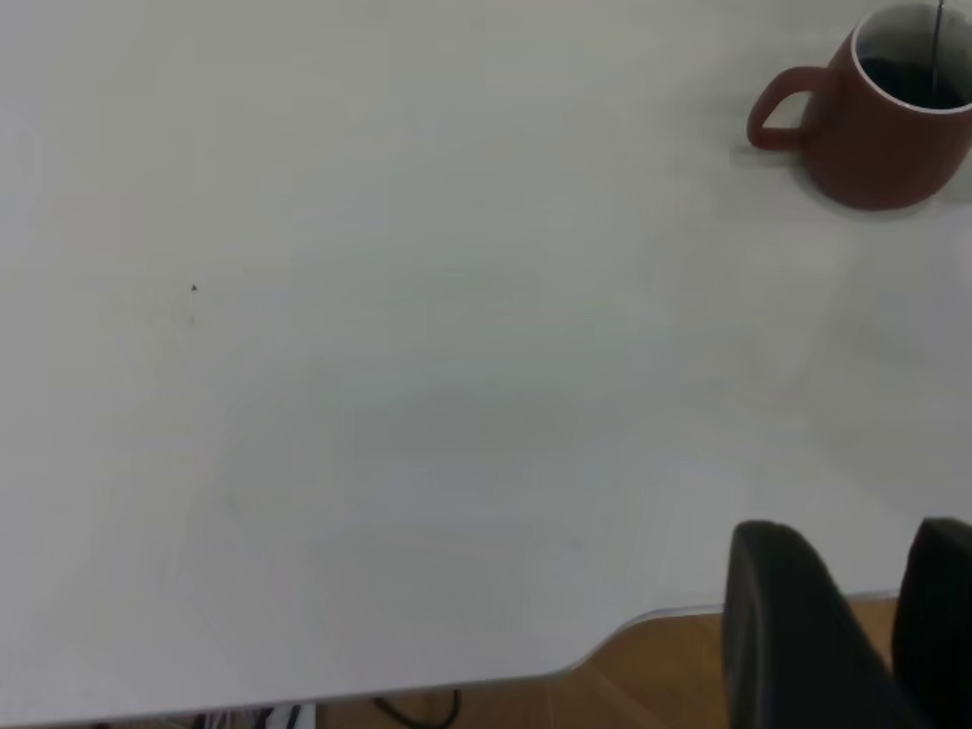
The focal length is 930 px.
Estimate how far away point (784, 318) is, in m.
0.53
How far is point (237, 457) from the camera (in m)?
0.49
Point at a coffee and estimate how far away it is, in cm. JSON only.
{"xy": [908, 82], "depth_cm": 54.0}
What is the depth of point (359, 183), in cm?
56.8
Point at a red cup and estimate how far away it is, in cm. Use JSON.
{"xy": [878, 152], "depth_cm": 51.0}
